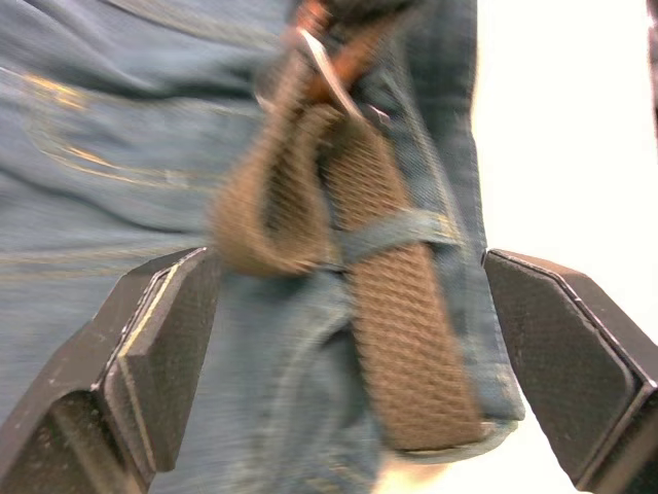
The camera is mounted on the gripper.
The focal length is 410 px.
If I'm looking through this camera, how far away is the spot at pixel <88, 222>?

0.154m.

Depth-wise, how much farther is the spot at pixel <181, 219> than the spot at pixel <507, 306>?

0.067m.

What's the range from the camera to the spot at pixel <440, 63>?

0.205m.

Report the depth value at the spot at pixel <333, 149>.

0.145m.

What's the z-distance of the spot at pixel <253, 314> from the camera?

0.153m.

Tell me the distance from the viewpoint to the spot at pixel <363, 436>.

0.141m.

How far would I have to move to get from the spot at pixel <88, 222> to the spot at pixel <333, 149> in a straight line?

0.098m.

